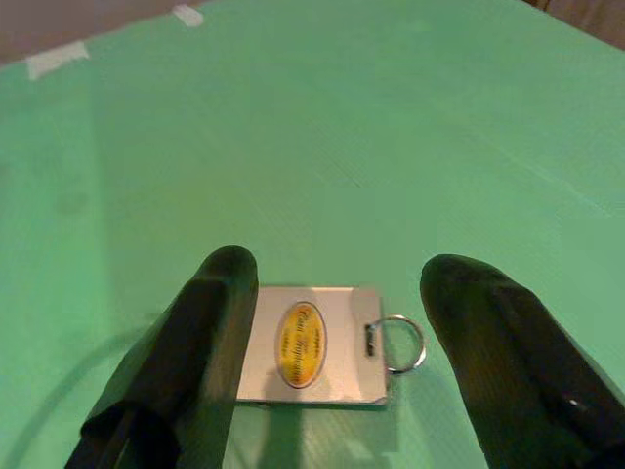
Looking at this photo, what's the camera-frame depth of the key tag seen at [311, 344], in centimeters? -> 17.6 cm
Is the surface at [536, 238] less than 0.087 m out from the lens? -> no
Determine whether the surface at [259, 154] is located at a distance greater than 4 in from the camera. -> yes
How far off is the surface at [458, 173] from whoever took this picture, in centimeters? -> 23.2 cm
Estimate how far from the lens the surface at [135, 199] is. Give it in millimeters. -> 236 mm
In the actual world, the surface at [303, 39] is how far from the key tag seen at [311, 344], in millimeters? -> 250 mm
